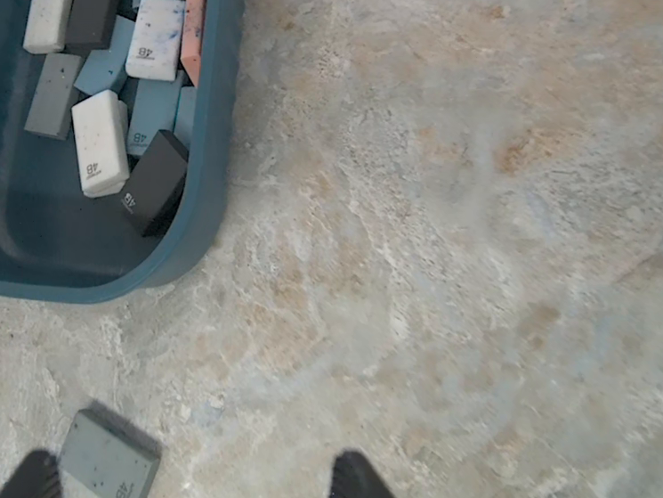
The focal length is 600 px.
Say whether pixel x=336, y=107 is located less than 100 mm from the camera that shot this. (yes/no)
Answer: No
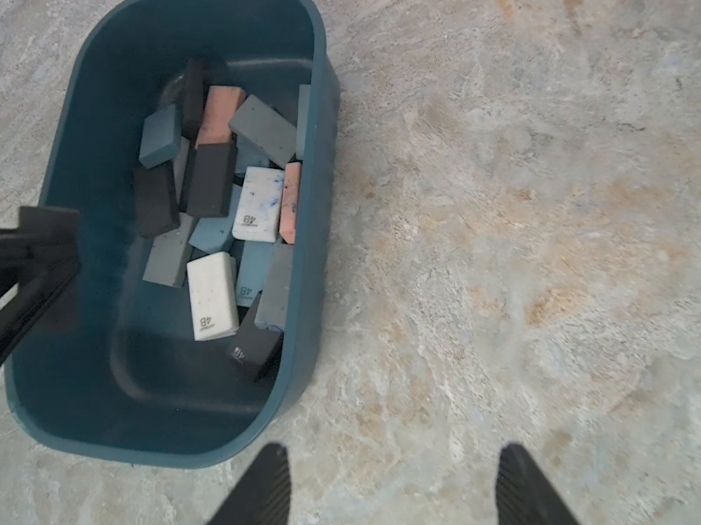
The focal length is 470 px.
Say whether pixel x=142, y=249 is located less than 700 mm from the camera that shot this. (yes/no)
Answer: Yes
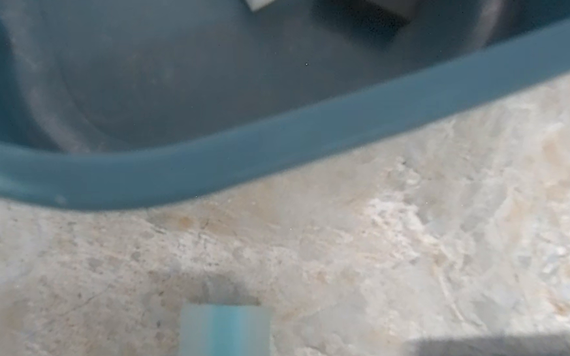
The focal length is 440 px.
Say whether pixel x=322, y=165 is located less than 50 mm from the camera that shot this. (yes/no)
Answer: No
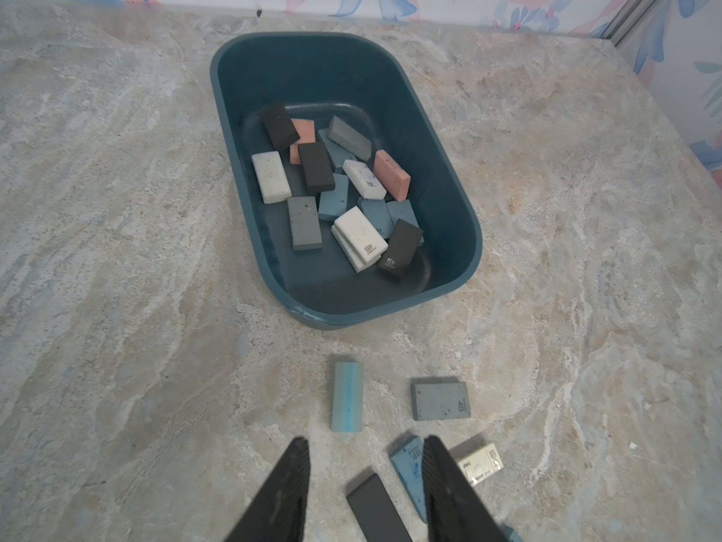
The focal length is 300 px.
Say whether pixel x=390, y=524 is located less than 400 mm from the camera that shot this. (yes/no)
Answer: Yes
